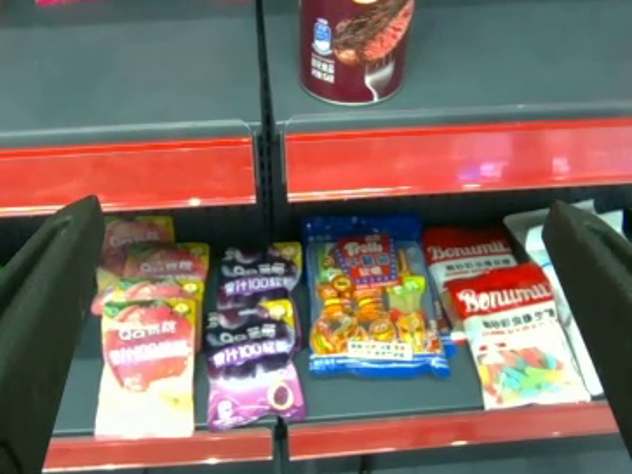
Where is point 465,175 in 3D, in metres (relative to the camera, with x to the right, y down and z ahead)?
(0.091, -0.037, 0.353)

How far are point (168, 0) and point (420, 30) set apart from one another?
0.655 feet

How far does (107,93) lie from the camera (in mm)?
357

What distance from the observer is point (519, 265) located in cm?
74.7

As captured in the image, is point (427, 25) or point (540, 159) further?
point (427, 25)

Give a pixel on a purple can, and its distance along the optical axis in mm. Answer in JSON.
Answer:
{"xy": [359, 9], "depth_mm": 311}

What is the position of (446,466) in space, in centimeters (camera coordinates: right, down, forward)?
(16.2, 28.5, 71.6)

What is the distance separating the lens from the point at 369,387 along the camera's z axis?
0.666 m

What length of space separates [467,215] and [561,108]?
1.598 feet

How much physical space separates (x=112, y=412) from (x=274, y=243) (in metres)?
0.296

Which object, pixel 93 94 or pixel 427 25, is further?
pixel 427 25

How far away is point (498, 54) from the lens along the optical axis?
1.304 feet

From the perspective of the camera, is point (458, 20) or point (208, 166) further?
point (458, 20)

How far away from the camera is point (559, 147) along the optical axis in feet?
1.158

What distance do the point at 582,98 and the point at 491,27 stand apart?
104 millimetres

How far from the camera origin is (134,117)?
0.337 meters

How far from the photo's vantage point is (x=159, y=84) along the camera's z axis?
0.367 m

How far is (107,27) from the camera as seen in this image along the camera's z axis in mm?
425
